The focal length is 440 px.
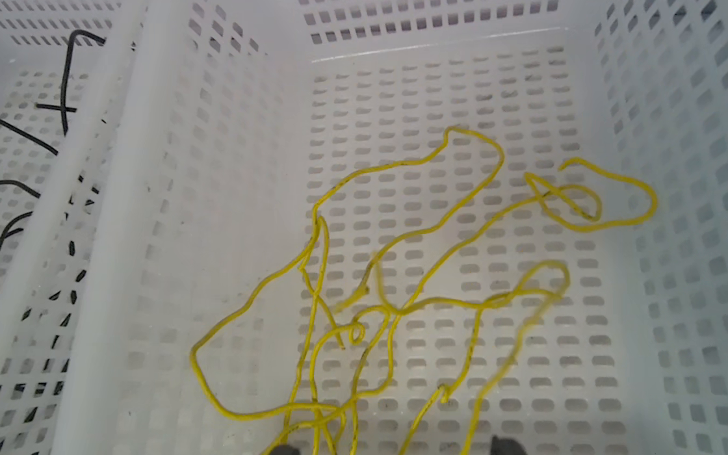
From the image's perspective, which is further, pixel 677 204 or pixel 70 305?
pixel 70 305

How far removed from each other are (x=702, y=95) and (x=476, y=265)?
0.416 ft

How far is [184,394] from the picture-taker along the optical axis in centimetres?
20.0

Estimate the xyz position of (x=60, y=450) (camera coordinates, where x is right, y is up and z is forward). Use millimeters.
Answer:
(-105, -72, 162)

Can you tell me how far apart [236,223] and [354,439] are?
0.123 metres

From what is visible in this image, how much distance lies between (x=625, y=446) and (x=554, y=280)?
0.079m

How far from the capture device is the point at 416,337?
0.787ft

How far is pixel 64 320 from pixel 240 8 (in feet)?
0.602

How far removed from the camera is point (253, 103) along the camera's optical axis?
0.267m

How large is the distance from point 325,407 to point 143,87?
0.173 meters

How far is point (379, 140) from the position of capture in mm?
281

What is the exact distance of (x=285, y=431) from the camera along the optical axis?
24.2 centimetres

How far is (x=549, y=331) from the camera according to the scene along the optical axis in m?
0.225

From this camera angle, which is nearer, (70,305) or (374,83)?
(70,305)

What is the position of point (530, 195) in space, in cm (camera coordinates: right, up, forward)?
(9.7, 1.7, 24.7)

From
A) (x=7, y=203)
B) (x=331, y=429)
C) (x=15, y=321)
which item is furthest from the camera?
(x=7, y=203)

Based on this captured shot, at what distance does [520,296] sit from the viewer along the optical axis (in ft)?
0.765

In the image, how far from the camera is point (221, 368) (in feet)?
0.723

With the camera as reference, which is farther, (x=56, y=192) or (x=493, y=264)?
(x=493, y=264)

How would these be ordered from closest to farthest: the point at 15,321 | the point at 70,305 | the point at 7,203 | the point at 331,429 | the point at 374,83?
the point at 15,321
the point at 70,305
the point at 331,429
the point at 374,83
the point at 7,203

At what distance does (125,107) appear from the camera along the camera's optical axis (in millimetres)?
203

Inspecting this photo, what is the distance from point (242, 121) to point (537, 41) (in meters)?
0.191

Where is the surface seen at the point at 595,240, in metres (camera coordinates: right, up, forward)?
(0.127, -0.006, 0.232)
